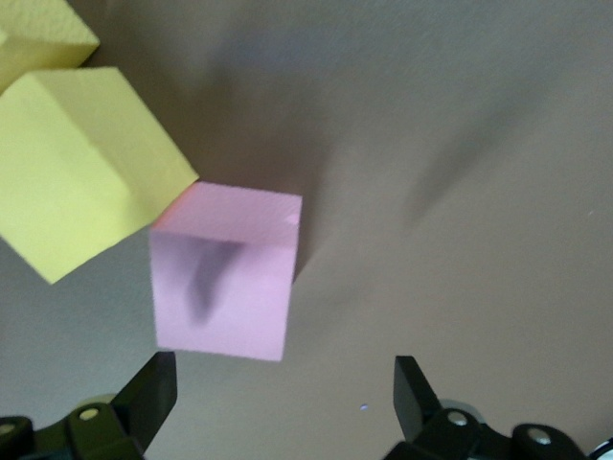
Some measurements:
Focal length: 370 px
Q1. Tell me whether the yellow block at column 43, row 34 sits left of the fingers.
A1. Yes.

